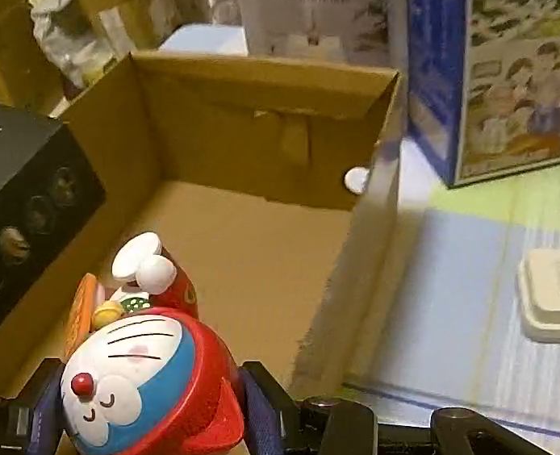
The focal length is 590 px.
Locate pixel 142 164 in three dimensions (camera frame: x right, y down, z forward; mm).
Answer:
(-114, -52, 493)

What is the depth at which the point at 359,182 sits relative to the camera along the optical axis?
46.0 centimetres

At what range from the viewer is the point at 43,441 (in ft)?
0.319

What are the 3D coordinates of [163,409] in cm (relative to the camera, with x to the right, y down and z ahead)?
(-2.2, 3.5, 11.1)

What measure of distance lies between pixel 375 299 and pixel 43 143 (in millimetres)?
275

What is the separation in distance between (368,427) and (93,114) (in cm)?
37.7

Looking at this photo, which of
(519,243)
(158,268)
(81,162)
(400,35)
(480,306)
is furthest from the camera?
(400,35)

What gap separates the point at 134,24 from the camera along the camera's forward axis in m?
1.108

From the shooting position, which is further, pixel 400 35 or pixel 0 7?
pixel 0 7

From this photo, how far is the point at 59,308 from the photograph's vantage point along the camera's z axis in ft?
1.356

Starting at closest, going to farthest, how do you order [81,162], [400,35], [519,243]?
1. [81,162]
2. [519,243]
3. [400,35]

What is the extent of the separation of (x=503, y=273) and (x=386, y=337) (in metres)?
0.106

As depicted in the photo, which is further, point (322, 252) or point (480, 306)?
point (322, 252)

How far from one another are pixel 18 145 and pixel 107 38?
1.013 m

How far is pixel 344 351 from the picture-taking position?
0.340m

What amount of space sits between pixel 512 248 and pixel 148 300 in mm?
366

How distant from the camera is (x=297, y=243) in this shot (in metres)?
0.460

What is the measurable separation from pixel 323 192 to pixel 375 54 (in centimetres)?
12.5

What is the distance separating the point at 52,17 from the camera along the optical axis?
1.089 m

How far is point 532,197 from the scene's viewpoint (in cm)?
47.9

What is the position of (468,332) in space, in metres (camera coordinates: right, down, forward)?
(0.129, 0.069, 0.389)

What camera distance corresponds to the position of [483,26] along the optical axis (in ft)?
1.301

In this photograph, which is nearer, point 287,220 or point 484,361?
point 484,361
